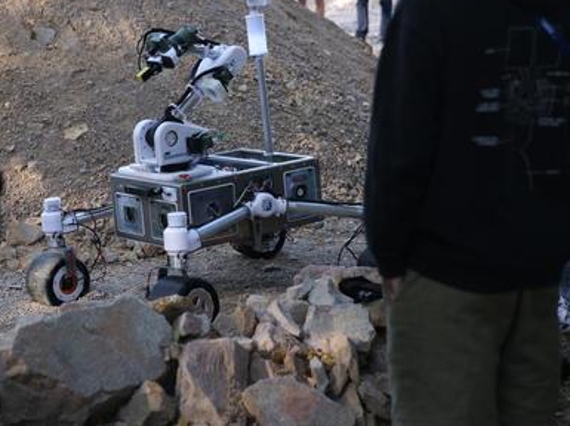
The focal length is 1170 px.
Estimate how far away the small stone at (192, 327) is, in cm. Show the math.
Edges: (173, 327), (211, 327)
True size ≈ 15.6 cm
Size in pixels = 211 - 173 = 38 px
Distance from the camera = focal length · true size / size in pixels = 1170 · 15.6 / 38 = 480.3 cm
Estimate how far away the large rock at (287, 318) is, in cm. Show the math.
Edges: (299, 301), (299, 338)
True size ≈ 15.0 cm
Size in pixels = 338 - 301 = 37 px
Distance from the camera = focal length · true size / size in pixels = 1170 · 15.0 / 37 = 474.3 cm
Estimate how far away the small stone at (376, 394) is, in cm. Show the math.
Edges: (372, 374), (379, 419)
True size ≈ 16.7 cm
Size in pixels = √((379 - 372)² + (419 - 374)²) = 46 px
Distance from the camera = focal length · true size / size in pixels = 1170 · 16.7 / 46 = 424.8 cm
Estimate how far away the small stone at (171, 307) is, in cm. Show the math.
Edges: (161, 314), (186, 296)
True size ≈ 13.0 cm
Size in pixels = √((186 - 161)² + (314 - 296)²) = 31 px
Distance from the camera = focal length · true size / size in pixels = 1170 · 13.0 / 31 = 490.6 cm
